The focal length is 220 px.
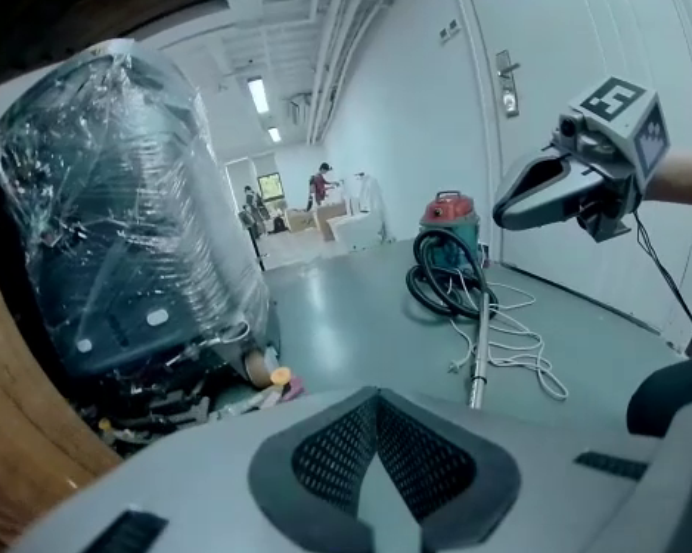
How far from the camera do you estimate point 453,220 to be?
0.970 m

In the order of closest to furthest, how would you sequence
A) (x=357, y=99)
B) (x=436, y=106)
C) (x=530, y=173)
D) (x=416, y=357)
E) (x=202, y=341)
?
(x=530, y=173)
(x=202, y=341)
(x=416, y=357)
(x=436, y=106)
(x=357, y=99)

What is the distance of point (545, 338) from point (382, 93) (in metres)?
2.598

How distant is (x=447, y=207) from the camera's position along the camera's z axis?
991mm

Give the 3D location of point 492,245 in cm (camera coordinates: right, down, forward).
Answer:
(90.1, -20.0, 119.6)

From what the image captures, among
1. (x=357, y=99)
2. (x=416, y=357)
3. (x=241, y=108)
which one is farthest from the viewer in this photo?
(x=241, y=108)

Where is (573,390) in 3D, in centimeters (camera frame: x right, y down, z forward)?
(61.3, 31.7, 38.1)

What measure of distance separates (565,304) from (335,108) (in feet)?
15.393

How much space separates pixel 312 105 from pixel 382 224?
2.707 meters

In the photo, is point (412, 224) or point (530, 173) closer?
point (530, 173)

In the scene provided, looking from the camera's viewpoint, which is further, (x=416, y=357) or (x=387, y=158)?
(x=387, y=158)

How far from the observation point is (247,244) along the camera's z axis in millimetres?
857

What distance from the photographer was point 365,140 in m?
2.834

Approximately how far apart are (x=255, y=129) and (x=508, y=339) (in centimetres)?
574.5

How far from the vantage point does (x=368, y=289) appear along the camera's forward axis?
1255mm

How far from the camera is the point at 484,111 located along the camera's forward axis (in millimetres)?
907

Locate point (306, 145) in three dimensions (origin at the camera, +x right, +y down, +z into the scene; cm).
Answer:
(-109.2, -338.1, 531.2)

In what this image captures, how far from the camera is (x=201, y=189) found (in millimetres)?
531

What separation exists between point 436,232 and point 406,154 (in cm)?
137.6

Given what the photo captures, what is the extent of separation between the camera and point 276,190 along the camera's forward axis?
5.742 metres

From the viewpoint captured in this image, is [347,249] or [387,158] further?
[347,249]

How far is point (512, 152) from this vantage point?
85.0cm

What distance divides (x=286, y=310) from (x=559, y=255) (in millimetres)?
1429
